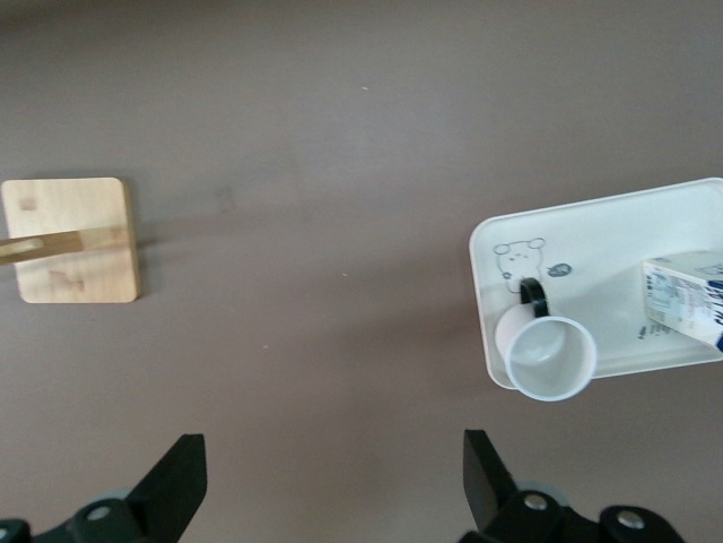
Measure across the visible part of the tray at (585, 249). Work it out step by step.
Physical size ≈ 21.9 cm
Edges: (594, 200), (618, 375)
Apparent size = √((618 − 594)² + (375 − 200)²) = 177 px
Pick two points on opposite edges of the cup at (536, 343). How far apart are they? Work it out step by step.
Physical size ≈ 11.6 cm
Edges: (505, 313), (582, 388)
Apparent size = √((582 − 505)² + (388 − 313)²) = 107 px
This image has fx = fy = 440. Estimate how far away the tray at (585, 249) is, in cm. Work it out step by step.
Distance from the camera = focal length × physical size ÷ apparent size = 440 × 21.9 ÷ 177 = 54.4 cm
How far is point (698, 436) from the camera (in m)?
0.55
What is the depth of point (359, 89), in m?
0.51
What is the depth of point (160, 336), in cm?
58.4
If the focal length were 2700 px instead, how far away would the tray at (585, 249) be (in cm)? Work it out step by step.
Distance from the camera = focal length × physical size ÷ apparent size = 2700 × 21.9 ÷ 177 = 334.1 cm
